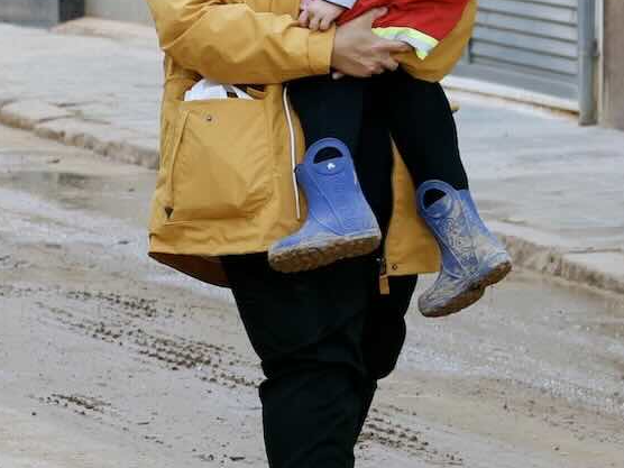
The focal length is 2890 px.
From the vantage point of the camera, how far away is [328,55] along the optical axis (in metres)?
5.63

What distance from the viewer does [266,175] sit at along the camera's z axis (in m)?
5.68

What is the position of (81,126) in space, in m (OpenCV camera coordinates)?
(-1.21, -0.57, 15.21)

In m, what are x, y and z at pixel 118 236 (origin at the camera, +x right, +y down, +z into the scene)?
(-0.78, 0.01, 11.68)

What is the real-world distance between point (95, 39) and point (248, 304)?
47.9ft

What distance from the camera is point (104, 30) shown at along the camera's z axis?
68.3 ft

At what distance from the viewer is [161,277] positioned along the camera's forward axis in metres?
10.6

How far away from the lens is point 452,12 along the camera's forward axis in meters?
5.73

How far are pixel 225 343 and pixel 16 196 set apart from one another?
12.8 ft

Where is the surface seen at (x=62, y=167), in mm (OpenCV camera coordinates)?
(-1212, -322, 14057)

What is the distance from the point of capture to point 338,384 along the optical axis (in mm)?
5817

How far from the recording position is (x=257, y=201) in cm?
568

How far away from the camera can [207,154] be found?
5.70 meters

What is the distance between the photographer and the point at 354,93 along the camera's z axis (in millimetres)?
5752

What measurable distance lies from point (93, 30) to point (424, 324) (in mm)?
11552
